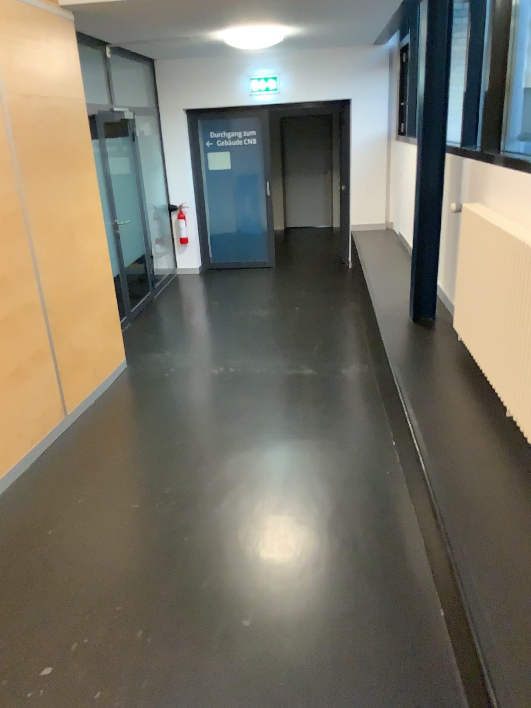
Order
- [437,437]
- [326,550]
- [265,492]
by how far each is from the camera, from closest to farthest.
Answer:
[326,550] < [437,437] < [265,492]

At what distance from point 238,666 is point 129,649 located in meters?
0.37

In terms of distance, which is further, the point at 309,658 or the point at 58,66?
the point at 58,66

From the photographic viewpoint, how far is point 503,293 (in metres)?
2.64

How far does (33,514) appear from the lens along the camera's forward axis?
275 cm

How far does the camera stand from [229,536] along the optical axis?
8.23 feet

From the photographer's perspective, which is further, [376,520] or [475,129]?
[475,129]

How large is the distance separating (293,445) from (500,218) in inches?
63.4

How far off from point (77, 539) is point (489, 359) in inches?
81.0

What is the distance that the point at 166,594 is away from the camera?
7.15 ft

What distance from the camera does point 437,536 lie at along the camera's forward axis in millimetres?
2016

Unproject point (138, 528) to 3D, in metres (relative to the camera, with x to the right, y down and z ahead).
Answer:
(-0.56, 0.81, 2.60)

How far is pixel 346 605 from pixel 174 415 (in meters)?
2.03

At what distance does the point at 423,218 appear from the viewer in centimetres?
416

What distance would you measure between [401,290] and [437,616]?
3.35 meters

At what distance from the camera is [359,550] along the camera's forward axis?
7.79 feet

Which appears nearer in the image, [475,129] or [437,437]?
[437,437]

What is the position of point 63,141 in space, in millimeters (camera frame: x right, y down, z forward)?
(-1285, -1314, 3754)

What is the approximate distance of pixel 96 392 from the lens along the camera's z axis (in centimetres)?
421

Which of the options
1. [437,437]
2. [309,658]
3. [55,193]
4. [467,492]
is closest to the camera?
[309,658]

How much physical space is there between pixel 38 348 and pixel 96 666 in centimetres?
195

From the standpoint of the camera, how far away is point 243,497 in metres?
2.81

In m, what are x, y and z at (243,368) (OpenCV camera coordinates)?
(-0.17, 0.17, 4.66)
